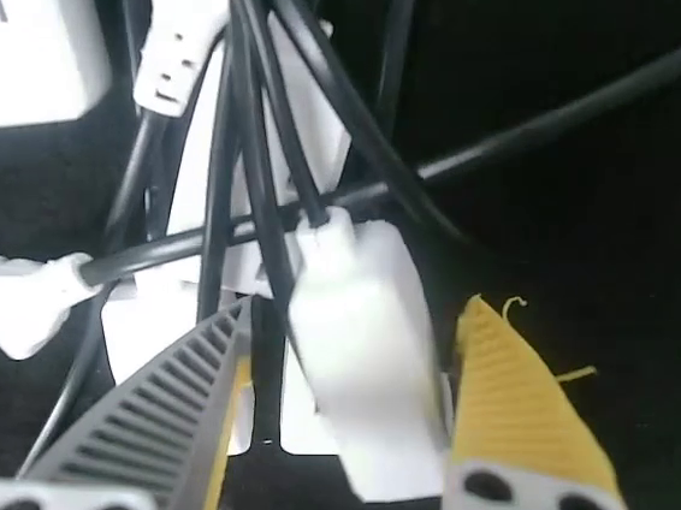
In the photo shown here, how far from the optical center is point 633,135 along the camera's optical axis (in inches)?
4.77

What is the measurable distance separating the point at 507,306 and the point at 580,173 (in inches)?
1.53

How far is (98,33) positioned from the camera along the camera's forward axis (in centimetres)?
9.7

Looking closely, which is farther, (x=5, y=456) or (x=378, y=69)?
(x=5, y=456)

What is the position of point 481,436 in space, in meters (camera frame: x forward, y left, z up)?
(0.087, -0.022, -0.028)

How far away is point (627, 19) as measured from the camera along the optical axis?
0.353ft

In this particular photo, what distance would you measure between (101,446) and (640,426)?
16.0cm

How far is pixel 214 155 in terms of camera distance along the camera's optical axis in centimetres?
10.1

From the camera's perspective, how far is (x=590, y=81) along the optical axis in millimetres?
114

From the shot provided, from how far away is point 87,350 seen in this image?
0.143 metres

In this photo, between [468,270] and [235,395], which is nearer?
[235,395]

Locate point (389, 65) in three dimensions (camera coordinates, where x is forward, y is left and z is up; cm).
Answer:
(10.9, -1.0, 3.8)

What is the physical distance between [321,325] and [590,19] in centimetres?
7.8

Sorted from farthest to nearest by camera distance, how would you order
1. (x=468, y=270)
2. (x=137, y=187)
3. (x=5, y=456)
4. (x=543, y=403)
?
(x=5, y=456) > (x=468, y=270) > (x=137, y=187) > (x=543, y=403)

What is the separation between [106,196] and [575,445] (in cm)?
10.4

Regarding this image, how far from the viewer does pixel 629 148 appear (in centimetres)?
12.3

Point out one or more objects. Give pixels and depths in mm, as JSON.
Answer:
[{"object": "white plug", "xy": [363, 377], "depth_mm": 104}]

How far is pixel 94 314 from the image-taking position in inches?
5.32
